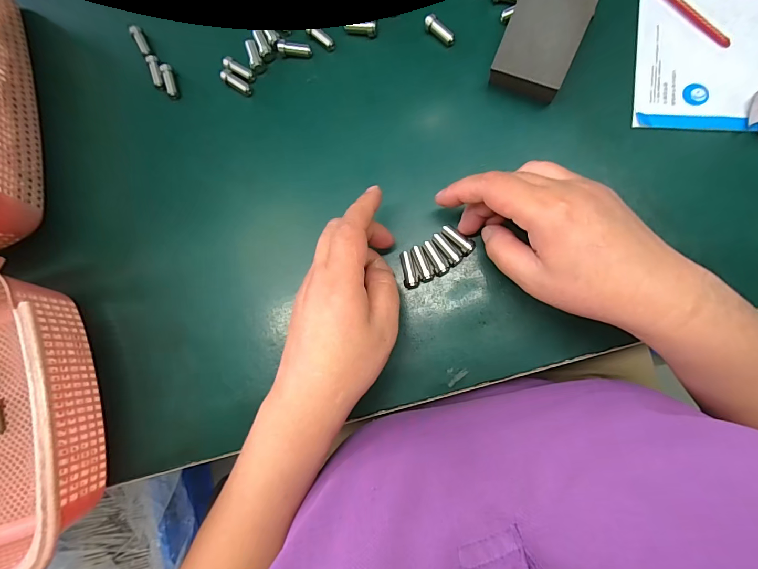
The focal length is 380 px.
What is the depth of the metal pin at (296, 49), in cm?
31.0
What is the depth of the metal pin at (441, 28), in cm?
29.6
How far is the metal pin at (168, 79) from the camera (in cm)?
32.0
